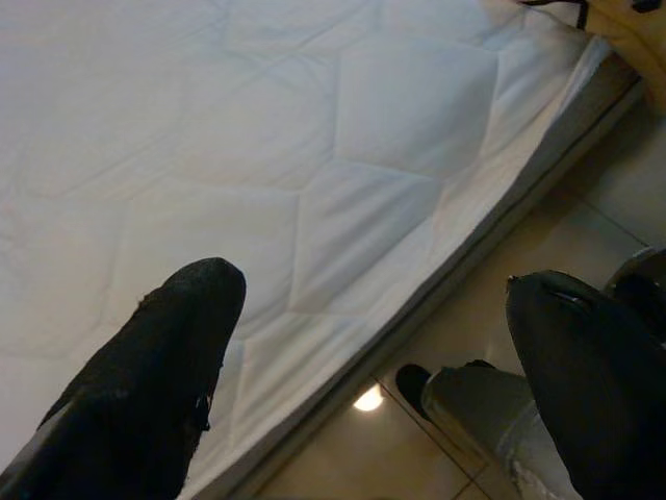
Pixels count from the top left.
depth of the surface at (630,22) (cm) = 32
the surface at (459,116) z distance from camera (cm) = 32
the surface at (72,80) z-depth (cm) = 35
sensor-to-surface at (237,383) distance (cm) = 31
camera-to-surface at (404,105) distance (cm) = 31
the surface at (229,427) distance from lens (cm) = 31
